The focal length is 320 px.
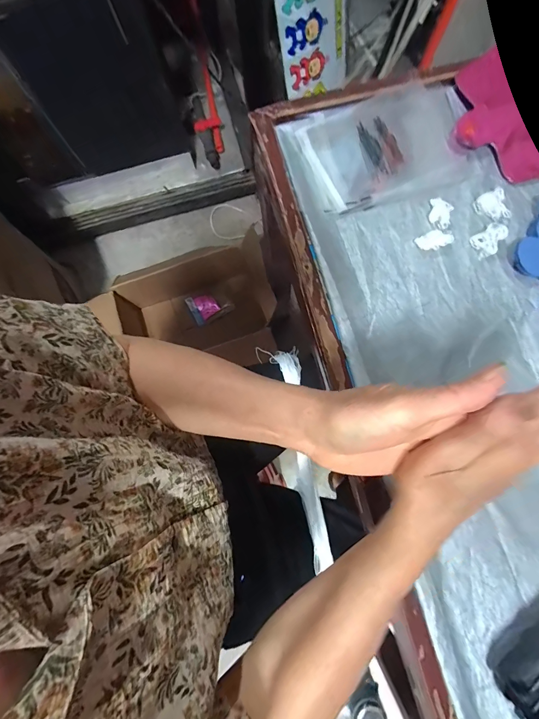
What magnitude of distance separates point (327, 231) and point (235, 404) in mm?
248

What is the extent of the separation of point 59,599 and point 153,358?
19.0cm

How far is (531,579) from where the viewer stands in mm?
318

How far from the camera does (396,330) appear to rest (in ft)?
1.204

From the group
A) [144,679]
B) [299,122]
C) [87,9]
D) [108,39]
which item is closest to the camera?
[144,679]

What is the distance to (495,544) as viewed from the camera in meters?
0.326

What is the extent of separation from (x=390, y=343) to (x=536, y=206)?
0.259 metres

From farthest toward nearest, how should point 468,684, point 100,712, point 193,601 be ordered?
point 468,684
point 193,601
point 100,712

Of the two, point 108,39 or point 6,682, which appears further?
point 108,39

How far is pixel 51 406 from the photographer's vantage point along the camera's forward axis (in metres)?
0.218

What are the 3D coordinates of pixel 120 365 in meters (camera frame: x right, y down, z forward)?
(-0.136, 0.005, 0.293)

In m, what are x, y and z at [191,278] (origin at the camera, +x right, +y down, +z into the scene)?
(-0.260, -0.269, 1.067)

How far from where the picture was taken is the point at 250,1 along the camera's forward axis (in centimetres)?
100.9

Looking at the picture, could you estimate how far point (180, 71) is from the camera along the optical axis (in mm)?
1135

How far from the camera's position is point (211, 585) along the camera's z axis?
299 mm

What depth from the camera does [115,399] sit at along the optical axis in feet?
0.880

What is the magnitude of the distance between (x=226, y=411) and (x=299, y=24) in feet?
3.511

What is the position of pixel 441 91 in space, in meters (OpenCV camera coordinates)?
(0.232, -0.362, 0.431)

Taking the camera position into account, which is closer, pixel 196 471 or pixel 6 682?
pixel 6 682

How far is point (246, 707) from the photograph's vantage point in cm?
26.0

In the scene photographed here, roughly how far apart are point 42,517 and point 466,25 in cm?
105.7

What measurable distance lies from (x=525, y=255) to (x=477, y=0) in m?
0.632

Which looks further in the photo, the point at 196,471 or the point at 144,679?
the point at 196,471
